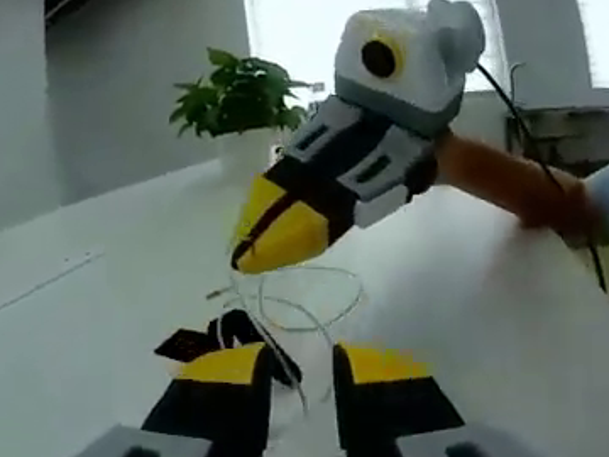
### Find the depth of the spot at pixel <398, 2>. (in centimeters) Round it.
199 cm, roughly.

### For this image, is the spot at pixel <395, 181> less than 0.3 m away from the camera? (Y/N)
Y

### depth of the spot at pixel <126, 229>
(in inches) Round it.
Close to 23 in.

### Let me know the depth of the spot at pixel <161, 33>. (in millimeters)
It's roughly 2436 mm from the lens.

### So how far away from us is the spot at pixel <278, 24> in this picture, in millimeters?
Close to 2263 mm.

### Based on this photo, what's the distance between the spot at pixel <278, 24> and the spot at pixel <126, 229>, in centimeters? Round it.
Approximately 224 cm.

